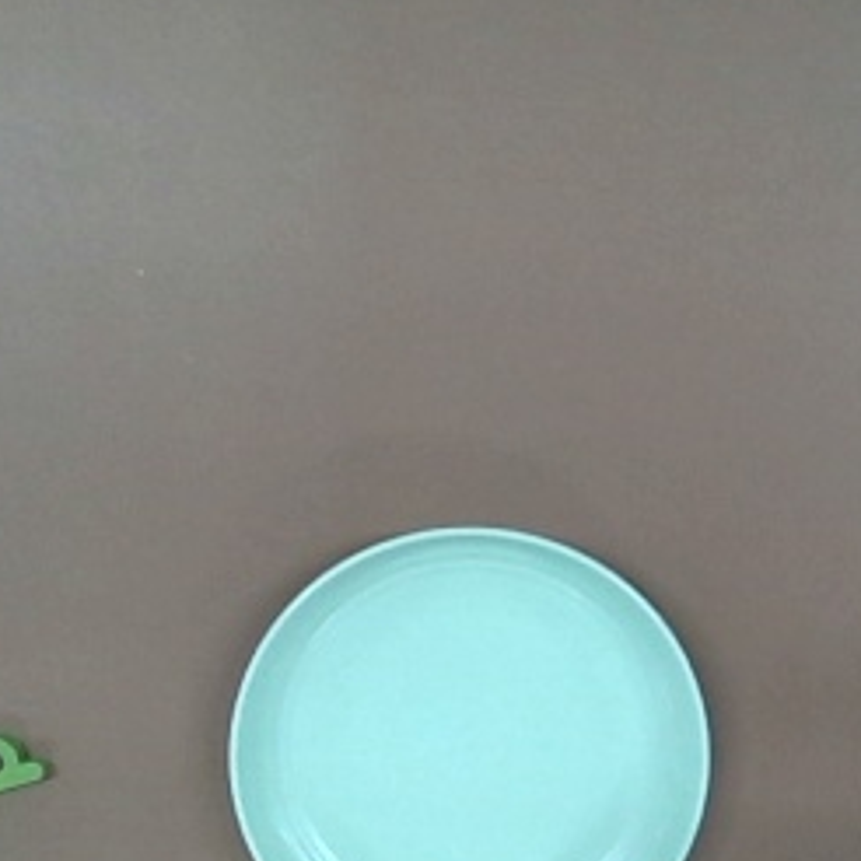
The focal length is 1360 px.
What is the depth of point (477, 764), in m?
0.58
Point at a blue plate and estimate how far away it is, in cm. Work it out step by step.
Location: (474, 729)
Opposite edges: (232, 757), (708, 757)
Apparent size = 708 - 232 = 476 px
Physical size ≈ 19.8 cm
Depth = focal length · physical size / apparent size = 1360 · 19.8 / 476 = 56.6 cm
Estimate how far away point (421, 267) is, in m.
0.55
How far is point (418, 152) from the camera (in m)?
0.54
